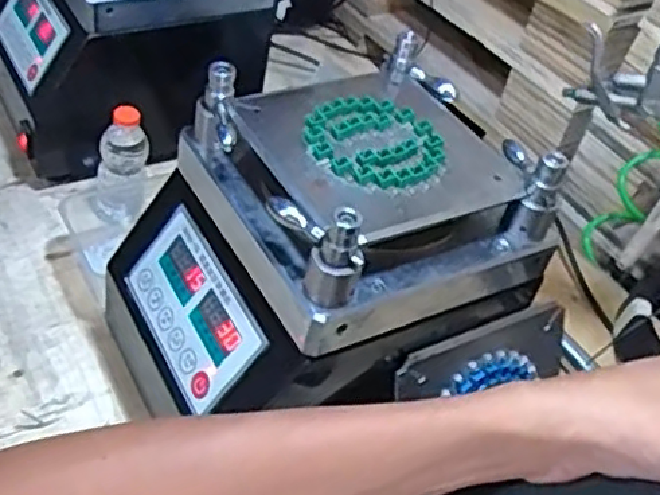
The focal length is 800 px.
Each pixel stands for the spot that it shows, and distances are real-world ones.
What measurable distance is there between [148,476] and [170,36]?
647 mm

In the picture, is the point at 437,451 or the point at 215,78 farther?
the point at 215,78

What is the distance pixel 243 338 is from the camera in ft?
1.87

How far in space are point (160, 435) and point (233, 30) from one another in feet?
2.22

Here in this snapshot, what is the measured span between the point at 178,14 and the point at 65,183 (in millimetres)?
242

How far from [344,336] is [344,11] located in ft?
3.06

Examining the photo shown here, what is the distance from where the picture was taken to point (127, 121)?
2.601 feet

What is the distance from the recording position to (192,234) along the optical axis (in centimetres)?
62.6

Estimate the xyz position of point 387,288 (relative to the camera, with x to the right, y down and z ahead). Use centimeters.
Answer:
(3.7, 2.7, 54.0)

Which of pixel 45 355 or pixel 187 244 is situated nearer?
pixel 187 244

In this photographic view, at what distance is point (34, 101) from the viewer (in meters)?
0.84

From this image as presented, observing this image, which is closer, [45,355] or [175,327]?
[175,327]

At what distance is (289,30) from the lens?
4.108ft

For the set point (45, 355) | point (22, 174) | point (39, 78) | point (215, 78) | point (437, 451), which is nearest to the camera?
point (437, 451)

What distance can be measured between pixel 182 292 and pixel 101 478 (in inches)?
12.13

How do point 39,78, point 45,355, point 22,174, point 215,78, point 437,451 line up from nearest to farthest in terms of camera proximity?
point 437,451, point 215,78, point 45,355, point 39,78, point 22,174

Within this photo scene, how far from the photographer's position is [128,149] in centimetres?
81.2

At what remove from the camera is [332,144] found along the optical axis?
576 mm

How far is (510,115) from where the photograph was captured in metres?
1.20

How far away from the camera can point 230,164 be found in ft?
2.01

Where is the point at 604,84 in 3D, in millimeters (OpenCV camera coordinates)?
(227, -137, 681)

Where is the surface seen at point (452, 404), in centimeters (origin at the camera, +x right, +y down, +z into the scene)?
(5.3, 6.9, 36.5)

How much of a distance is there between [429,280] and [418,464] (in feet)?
0.70
